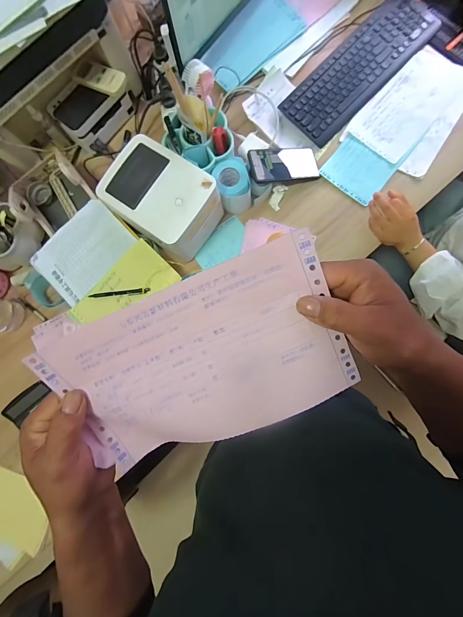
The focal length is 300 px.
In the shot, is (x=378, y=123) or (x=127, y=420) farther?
(x=378, y=123)

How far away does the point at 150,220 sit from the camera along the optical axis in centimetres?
59.0

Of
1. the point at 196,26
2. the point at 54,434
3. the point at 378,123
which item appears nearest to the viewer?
the point at 54,434

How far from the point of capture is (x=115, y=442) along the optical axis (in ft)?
0.918

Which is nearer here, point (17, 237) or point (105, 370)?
point (105, 370)

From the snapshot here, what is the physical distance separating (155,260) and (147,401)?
436mm

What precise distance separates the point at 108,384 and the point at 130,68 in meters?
0.813

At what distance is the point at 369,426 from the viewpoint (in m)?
0.404

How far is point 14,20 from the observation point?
21.24 inches

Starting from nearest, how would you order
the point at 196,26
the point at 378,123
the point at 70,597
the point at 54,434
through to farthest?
the point at 54,434
the point at 70,597
the point at 196,26
the point at 378,123

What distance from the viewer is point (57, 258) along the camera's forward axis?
696 mm

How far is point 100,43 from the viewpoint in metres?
0.637

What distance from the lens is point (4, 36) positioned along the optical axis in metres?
0.533

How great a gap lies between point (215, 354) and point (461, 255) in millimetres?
690

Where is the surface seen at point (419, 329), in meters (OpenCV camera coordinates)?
(0.139, 0.015, 0.223)

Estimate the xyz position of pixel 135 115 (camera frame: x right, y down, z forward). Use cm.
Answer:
(-25.0, -50.1, 77.5)

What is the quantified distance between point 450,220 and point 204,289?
0.763m

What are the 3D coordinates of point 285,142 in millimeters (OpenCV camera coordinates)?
(132, -405, 728)

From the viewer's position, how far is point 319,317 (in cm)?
22.1

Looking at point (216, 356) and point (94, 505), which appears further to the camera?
point (94, 505)

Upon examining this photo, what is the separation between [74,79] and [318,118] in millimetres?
575

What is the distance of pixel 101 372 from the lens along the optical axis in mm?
254

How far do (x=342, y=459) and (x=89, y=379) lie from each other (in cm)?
34.8
